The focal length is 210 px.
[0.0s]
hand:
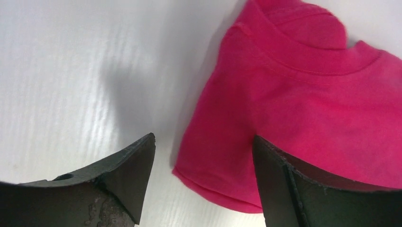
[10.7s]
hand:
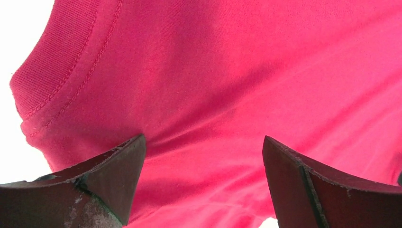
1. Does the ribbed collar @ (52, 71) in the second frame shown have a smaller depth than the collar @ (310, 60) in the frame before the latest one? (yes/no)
Yes
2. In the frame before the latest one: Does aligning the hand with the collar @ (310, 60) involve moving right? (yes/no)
Yes
